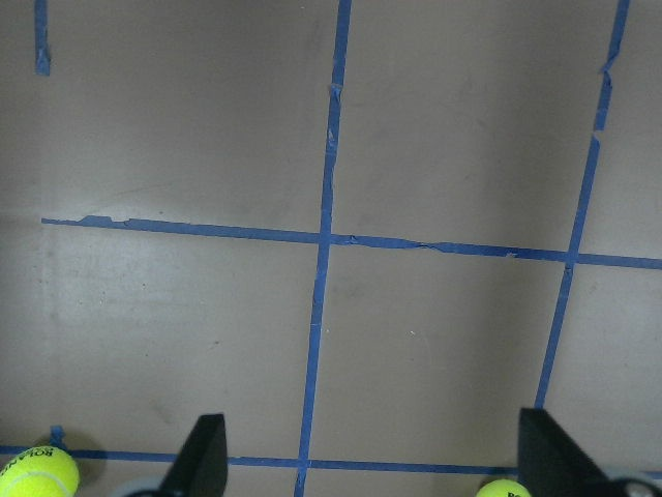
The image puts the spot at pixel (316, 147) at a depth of 42.0 cm.
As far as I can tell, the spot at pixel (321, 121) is 41.5 cm from the camera.
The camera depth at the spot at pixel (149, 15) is 38.7 cm.
